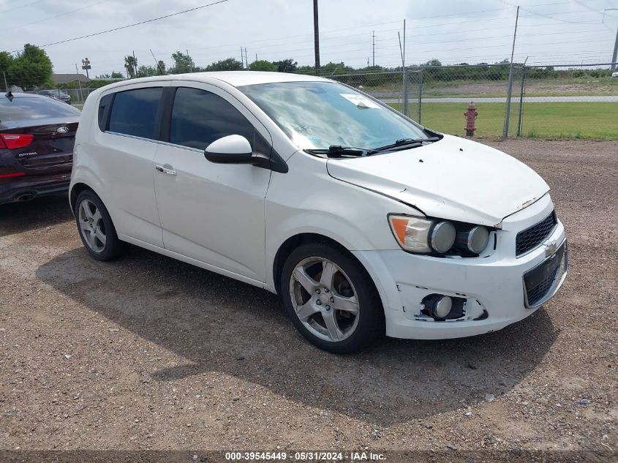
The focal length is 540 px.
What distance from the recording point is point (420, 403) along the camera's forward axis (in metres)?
2.96

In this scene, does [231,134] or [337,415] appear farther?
[231,134]

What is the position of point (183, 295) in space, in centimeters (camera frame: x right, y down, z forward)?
(-106, 54, 454)

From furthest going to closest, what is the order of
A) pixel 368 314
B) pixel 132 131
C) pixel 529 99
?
pixel 529 99
pixel 132 131
pixel 368 314

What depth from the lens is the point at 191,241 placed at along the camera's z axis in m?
4.22

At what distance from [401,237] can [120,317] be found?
94.8 inches

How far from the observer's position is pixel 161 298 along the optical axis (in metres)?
4.52

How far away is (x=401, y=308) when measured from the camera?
10.1 feet

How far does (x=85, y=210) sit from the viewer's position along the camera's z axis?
539 cm

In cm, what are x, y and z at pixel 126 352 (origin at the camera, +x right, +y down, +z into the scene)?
(-124, 82, 366)

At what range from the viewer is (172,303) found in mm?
4391

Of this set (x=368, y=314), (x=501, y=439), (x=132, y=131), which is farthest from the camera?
(x=132, y=131)

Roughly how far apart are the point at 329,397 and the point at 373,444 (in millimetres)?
446

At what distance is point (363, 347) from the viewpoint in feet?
10.9

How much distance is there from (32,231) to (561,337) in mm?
6052

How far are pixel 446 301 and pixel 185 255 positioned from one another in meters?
2.22

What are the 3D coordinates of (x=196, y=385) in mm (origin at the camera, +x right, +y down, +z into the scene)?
(-675, 921, 3219)

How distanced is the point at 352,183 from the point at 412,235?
501 millimetres

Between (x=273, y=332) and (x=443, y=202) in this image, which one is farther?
(x=273, y=332)

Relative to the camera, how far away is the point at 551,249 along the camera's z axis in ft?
11.0

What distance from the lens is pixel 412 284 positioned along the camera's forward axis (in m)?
3.01

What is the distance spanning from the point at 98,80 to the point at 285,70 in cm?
1296
